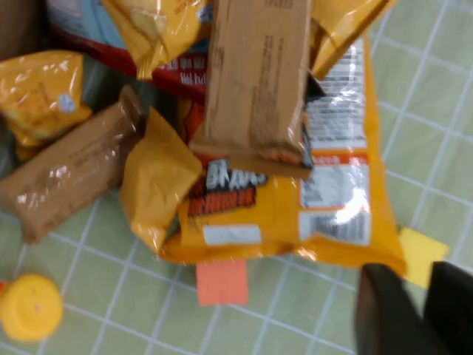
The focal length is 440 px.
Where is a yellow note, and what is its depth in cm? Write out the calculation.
Position in the image: (423, 255)
Edge pixels: (407, 279), (426, 236)
Span in pixels = √((426 − 407)² + (279 − 236)²) = 47 px
True span ≈ 3.8 cm
Distance from the camera = focal length × true span ÷ span in pixels = 440 × 3.8 ÷ 47 = 35.6 cm
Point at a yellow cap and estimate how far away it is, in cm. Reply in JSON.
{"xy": [30, 307], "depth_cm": 31.6}
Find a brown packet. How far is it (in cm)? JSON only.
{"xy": [255, 82], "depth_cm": 23.5}
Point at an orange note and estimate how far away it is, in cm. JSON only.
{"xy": [220, 283], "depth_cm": 32.6}
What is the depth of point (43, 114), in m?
0.296
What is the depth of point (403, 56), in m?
0.363
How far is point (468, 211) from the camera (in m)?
0.370
